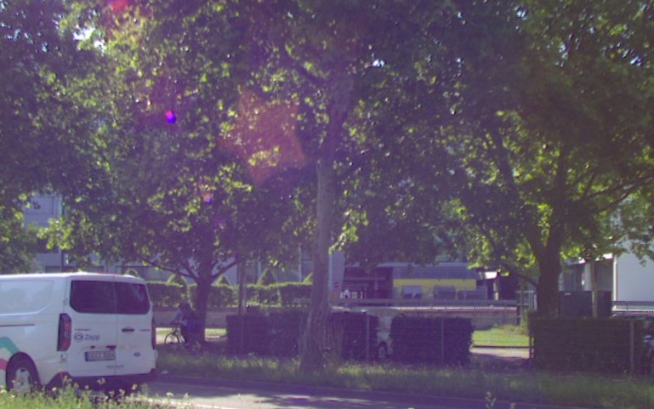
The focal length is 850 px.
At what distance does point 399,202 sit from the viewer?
2507 cm

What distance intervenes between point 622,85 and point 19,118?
16311mm

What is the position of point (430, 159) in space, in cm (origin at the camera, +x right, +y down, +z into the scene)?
(270, -113, 2305)

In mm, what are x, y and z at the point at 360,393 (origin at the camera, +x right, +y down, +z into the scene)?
(554, 3124, 14359)

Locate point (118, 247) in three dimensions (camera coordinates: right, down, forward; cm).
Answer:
(-948, 187, 3785)

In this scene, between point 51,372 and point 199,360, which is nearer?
point 51,372

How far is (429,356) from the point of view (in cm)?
2426

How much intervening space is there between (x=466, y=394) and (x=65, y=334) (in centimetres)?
636

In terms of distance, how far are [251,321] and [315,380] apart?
12912 millimetres

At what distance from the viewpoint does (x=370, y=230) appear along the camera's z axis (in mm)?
26693

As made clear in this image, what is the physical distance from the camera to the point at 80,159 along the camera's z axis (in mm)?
26755

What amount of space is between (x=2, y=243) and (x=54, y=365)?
860 inches

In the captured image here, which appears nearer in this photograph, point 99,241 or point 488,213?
point 488,213

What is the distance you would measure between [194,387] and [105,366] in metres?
1.68

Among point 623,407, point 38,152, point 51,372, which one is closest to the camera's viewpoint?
point 51,372

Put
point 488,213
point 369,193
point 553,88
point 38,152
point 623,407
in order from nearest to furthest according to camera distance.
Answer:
point 623,407 → point 553,88 → point 488,213 → point 38,152 → point 369,193

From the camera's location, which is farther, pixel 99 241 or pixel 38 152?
pixel 99 241

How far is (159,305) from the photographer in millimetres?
11459

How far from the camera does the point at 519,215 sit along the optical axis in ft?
73.7

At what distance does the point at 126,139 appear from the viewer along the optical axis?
35.5m

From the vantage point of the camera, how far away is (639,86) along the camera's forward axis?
57.2 ft

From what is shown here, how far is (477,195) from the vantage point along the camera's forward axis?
796 inches

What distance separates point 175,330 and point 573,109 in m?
9.35
